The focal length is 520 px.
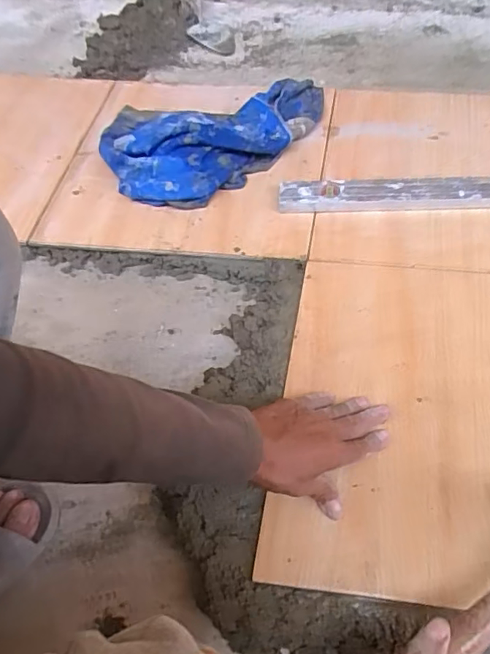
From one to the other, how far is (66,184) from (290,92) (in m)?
0.389

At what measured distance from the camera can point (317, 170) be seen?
79.4 centimetres

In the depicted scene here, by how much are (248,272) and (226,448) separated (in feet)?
1.175

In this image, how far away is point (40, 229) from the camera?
0.793m

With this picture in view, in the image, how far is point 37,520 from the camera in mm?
553

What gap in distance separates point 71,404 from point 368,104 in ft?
2.399

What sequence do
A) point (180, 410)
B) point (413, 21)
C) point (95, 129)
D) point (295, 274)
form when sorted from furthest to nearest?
point (413, 21) → point (95, 129) → point (295, 274) → point (180, 410)

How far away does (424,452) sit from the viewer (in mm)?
520

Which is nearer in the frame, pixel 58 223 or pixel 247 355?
pixel 247 355

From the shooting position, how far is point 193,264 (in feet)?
2.427

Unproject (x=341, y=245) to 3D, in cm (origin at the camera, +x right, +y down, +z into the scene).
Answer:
(13.4, -10.9, 69.6)

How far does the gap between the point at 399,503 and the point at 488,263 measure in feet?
1.103

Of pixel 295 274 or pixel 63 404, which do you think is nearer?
pixel 63 404

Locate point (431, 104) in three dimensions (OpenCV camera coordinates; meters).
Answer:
(0.307, -0.361, 0.826)

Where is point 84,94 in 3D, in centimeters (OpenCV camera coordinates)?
(-27.3, -40.4, 96.7)

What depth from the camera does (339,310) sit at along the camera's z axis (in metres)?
0.633

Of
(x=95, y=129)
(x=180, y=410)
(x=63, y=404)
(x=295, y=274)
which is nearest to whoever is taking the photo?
(x=63, y=404)

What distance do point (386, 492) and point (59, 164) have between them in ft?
2.368

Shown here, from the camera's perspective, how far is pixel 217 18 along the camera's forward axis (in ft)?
3.760

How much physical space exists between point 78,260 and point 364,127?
485mm

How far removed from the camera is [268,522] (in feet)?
1.637

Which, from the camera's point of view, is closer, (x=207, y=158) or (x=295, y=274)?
(x=295, y=274)

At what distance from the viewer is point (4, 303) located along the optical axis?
0.405 m
